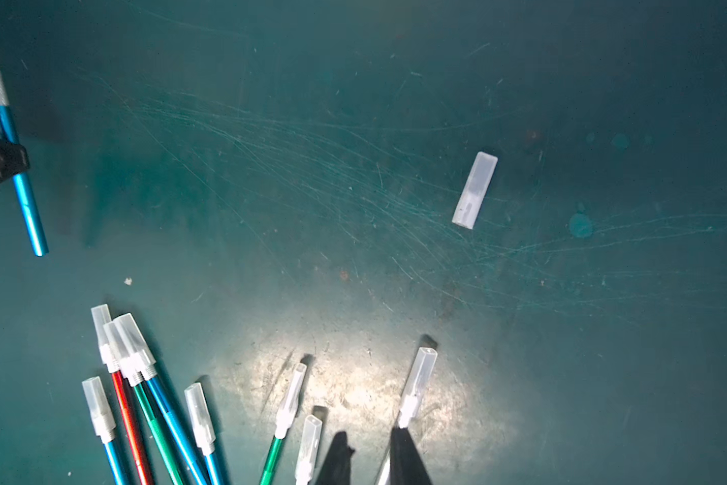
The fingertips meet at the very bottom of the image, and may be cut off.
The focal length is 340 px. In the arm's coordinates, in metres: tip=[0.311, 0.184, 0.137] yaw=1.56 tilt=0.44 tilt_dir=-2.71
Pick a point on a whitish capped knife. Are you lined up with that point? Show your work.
Whitish capped knife: pixel (419, 382)
Going straight down, the gripper lands at: (403, 332)
Gap right in the image ≈ 0.011 m
Gap up in the image ≈ -0.029 m
Image right, in the arm's axes = (cos(yaw), sin(yaw)) = (cos(1.56), sin(1.56)) = (0.011, 1.000)
Image up, in the arm's axes = (-sin(yaw), cos(yaw)) = (-1.000, 0.011)
Move = gap right × image right + gap up × image up = 0.011 × (0.011, 1.000) + (-0.029) × (-1.000, 0.011) = (0.029, 0.011) m
Target = tip + move = (0.311, 0.184) + (0.029, 0.011) = (0.340, 0.195) m
Distance to move = √(0.029² + 0.011²) = 0.031 m
Lined up (within 0.02 m)? 0.031 ≥ 0.02, so no
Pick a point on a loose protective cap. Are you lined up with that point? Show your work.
Loose protective cap: pixel (475, 191)
Going straight down, the gripper lands at: (403, 332)
Gap right in the image ≈ 0.041 m
Gap up in the image ≈ 0.080 m
Image right, in the arm's axes = (cos(yaw), sin(yaw)) = (cos(1.56), sin(1.56)) = (0.011, 1.000)
Image up, in the arm's axes = (-sin(yaw), cos(yaw)) = (-1.000, 0.011)
Move = gap right × image right + gap up × image up = 0.041 × (0.011, 1.000) + 0.080 × (-1.000, 0.011) = (-0.080, 0.042) m
Target = tip + move = (0.311, 0.184) + (-0.080, 0.042) = (0.231, 0.226) m
Distance to move = √((-0.080)² + 0.042²) = 0.090 m
Lined up (within 0.02 m)? 0.090 ≥ 0.02, so no
